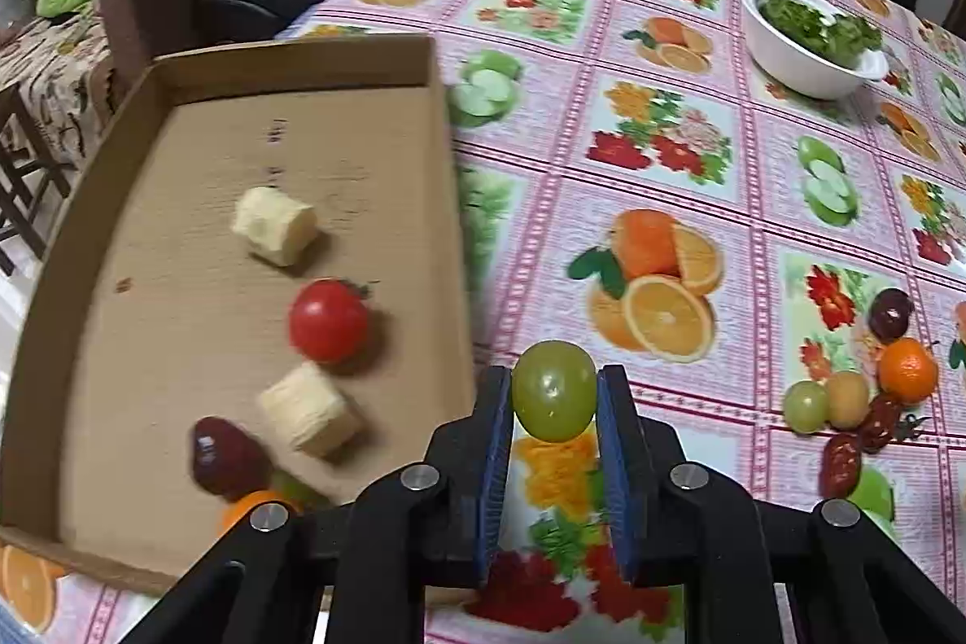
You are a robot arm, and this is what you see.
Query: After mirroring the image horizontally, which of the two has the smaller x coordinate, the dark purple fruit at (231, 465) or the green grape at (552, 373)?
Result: the green grape
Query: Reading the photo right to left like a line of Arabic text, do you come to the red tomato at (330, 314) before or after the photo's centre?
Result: after
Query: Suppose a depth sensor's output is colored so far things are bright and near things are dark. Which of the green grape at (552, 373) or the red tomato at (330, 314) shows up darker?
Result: the green grape
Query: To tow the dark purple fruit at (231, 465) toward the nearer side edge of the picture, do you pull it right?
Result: no
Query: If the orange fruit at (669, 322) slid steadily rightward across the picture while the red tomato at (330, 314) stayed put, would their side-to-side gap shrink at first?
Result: no
